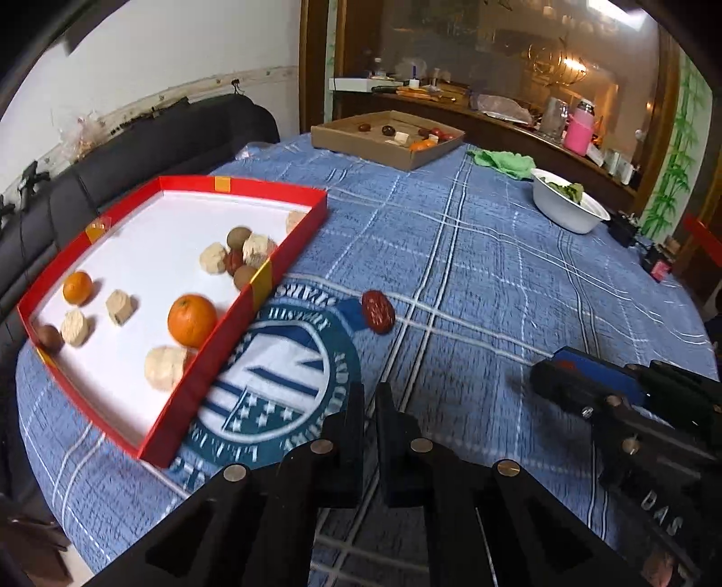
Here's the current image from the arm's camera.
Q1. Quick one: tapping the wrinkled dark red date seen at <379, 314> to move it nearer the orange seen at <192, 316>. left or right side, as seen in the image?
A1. right

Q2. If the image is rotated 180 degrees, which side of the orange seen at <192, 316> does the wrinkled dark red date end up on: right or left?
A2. left

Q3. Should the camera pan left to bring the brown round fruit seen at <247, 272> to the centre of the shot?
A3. yes

